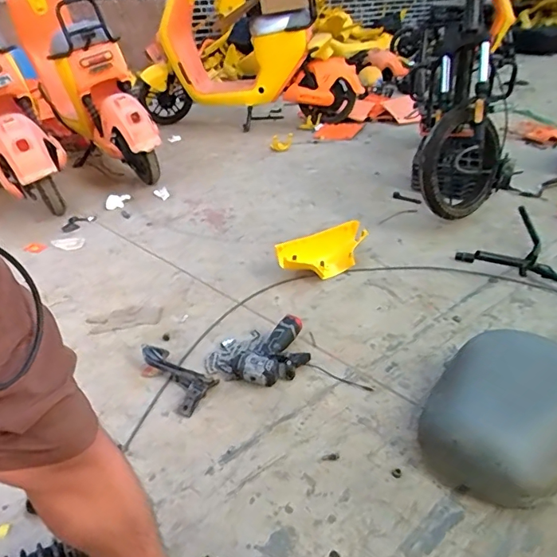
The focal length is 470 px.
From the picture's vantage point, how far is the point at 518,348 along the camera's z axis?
0.91 m

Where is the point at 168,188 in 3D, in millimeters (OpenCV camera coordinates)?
(-503, -411, 2132)

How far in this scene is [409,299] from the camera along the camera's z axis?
51.55 inches

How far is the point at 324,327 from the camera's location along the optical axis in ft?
4.07

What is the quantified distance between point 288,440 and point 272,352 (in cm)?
21.7

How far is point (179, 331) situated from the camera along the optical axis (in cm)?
125.0

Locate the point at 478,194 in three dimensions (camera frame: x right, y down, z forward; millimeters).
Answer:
(696, -291, 1625)

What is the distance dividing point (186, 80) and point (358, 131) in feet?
3.31

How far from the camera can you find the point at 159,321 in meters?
1.28

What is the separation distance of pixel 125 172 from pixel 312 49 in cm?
109.8

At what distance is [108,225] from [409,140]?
4.437 ft

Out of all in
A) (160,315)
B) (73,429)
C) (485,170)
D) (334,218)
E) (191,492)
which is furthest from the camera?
(334,218)

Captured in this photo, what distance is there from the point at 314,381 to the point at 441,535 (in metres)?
0.40

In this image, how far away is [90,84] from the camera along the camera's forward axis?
6.222 ft

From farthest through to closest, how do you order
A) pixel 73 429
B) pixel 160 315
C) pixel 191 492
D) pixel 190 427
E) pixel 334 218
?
pixel 334 218 → pixel 160 315 → pixel 190 427 → pixel 191 492 → pixel 73 429

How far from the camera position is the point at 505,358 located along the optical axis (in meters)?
0.92

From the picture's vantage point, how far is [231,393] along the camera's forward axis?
3.430 ft

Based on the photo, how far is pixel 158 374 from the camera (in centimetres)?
109.4

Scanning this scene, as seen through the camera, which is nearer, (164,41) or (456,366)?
(456,366)

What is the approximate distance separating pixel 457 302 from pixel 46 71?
2.24 m

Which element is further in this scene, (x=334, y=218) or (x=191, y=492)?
(x=334, y=218)

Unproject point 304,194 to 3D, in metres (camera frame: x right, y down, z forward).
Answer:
(0.103, -0.327, 1.825)

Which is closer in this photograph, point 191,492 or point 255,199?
point 191,492
